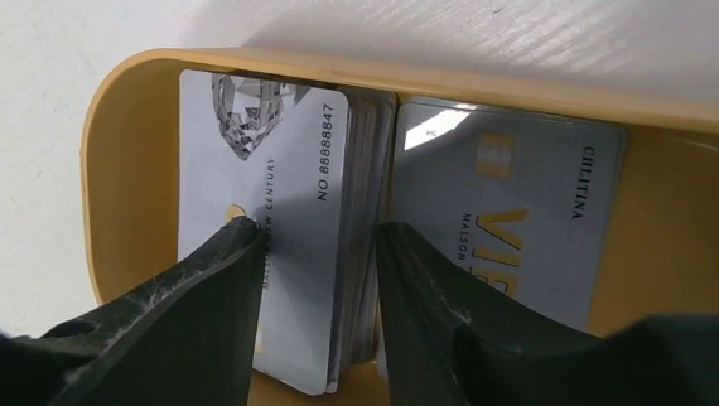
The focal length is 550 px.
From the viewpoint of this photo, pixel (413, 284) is 101 mm away.
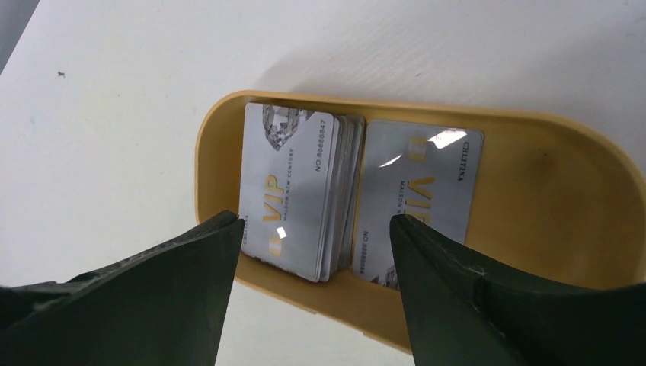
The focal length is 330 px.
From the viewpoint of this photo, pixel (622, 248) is 122 mm away.
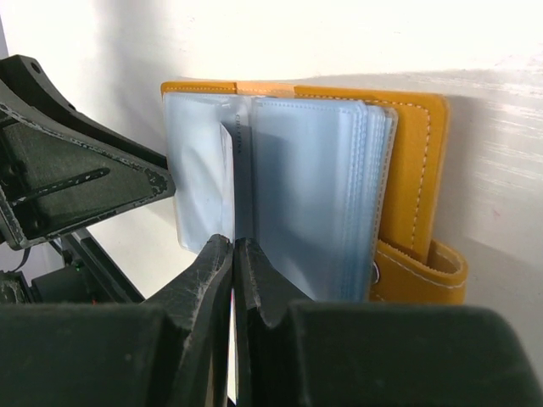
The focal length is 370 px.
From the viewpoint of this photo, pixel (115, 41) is 247 mm away.
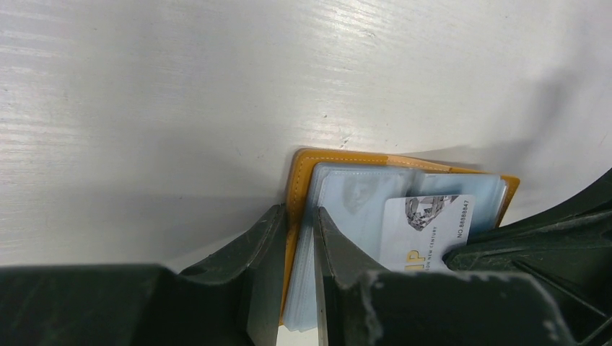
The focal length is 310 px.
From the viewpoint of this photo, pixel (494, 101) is 204 mm away.
